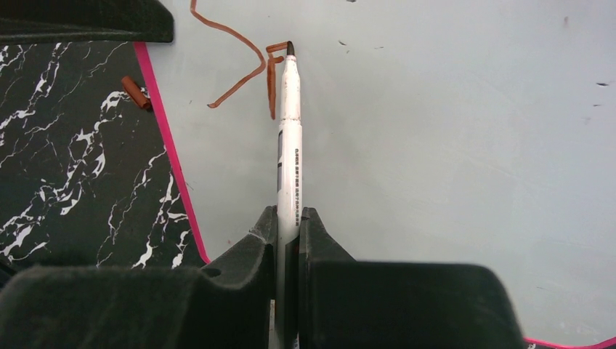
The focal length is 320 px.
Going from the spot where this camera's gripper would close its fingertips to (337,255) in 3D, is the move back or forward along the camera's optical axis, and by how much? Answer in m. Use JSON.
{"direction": "back", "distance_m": 0.064}

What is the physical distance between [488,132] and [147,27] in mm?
159

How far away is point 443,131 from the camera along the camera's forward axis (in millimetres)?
152

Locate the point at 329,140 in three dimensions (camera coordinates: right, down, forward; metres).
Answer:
(0.011, -0.020, 0.167)

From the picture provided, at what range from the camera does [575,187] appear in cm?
16.3

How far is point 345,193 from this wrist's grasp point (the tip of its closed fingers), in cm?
5.3

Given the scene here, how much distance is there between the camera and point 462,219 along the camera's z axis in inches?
7.57

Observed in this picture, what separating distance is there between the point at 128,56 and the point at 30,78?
0.119 metres

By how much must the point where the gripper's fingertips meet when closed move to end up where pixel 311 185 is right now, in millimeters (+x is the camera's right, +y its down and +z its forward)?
(10, -13, 43)

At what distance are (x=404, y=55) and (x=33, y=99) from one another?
1.419 feet

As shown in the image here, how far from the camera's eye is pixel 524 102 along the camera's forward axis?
0.445 feet

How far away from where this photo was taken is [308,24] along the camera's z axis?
0.127 meters

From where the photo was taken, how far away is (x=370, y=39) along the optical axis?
0.128 meters

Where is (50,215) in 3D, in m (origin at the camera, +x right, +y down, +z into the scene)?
(-0.281, 0.041, 0.339)

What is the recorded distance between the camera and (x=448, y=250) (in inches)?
8.46

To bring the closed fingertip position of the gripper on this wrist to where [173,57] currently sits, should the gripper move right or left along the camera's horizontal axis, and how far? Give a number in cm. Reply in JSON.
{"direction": "left", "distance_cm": 5.6}

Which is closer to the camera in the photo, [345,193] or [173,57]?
[173,57]

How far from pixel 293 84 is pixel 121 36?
2.89 inches

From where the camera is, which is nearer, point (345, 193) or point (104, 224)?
point (345, 193)

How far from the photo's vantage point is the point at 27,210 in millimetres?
341

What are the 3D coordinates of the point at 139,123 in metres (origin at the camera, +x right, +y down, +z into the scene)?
(-0.191, -0.061, 0.353)

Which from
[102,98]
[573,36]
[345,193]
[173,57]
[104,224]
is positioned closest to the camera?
[573,36]

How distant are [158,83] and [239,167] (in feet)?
0.206

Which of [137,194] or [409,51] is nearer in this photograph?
[409,51]

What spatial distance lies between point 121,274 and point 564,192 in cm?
20.5

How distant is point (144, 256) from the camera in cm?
32.7

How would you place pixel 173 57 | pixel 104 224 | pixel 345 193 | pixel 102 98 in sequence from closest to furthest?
pixel 173 57
pixel 345 193
pixel 104 224
pixel 102 98
